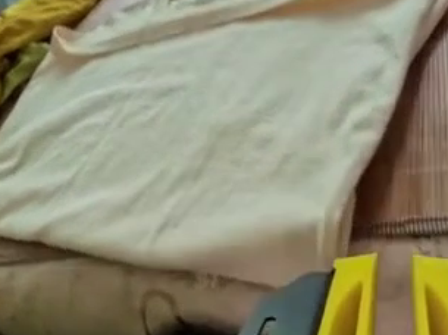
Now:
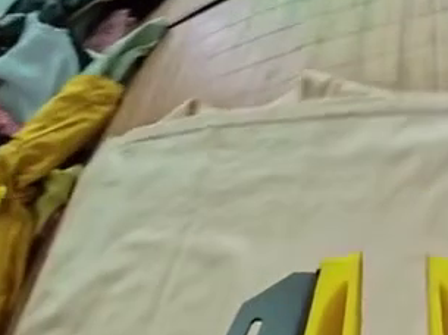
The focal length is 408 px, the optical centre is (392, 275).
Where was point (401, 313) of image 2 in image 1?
[339, 60]
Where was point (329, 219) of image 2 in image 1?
[287, 27]
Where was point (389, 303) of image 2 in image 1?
[330, 57]
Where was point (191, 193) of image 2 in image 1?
[167, 34]
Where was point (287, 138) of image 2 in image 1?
out of view
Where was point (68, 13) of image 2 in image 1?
out of view
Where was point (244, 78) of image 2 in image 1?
out of view
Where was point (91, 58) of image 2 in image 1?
out of view
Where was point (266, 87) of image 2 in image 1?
out of view
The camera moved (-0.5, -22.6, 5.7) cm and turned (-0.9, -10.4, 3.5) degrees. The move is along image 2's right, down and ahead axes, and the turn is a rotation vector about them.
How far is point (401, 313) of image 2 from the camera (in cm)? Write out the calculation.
In image 1: (339, 60)
Lens distortion: too large to triangulate
Depth by eye ~ 28.6 cm
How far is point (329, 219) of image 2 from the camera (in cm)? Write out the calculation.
In image 1: (287, 27)
Lens distortion: too large to triangulate
Depth by eye ~ 35.1 cm
